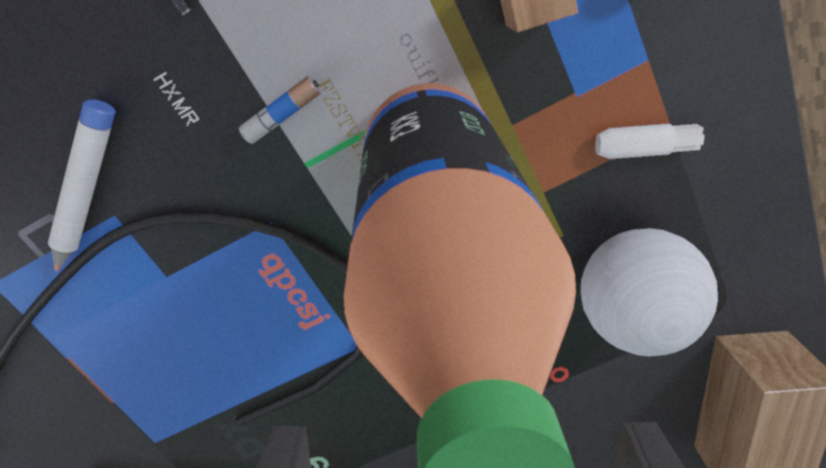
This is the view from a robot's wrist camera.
Vertical misalignment, gripper frame, to the bottle at (458, 284): how much and which way in millimeters? A rough figure will do. Tell me briefly.
=> A correction of 32 mm up.
Which do the jaws come closer to, the battery at (280, 109) or the block at (763, 404)? Tell me briefly.
=> It's the battery that's closer.
fingers -> the plug at (648, 140): lateral, vertical, depth in millimeters? A rough figure will do. Tell me briefly.
=> 108 mm right, 12 mm up and 191 mm forward from the fingertips.
State the lateral offset of the ball at (649, 292) with respect to the gripper tips. (in millimeters) A rough figure will do. Tell me briefly.
=> 102 mm right, approximately.
From this vantage point, how far off is the bottle at (458, 284) in millimeters? A rough figure will do. Tell me briefly.
=> That's 138 mm.
How much further along its pointing direction must the tool tip go to reach the level of the marker at (80, 178) in millimeters? A rough figure will do. Tell me briefly.
=> Approx. 178 mm.
Give the two-axis move, ignoring depth, that centers the gripper on the spot at (12, 132). (in millimeters) A rough figure will do. Tell me briefly.
=> That's 212 mm left and 17 mm up.
